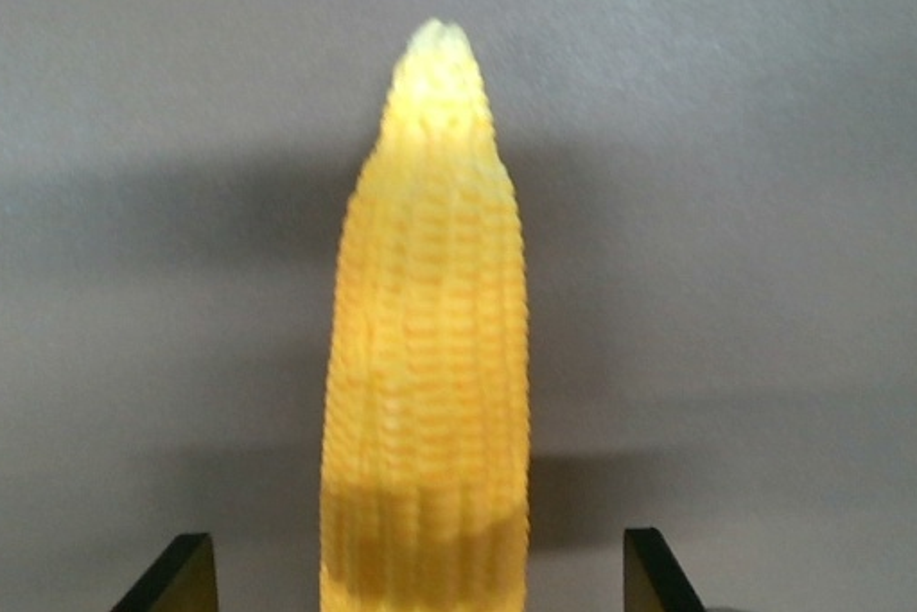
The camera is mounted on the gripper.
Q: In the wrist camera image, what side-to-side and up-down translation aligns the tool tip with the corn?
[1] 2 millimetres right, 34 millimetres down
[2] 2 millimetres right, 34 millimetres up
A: 2
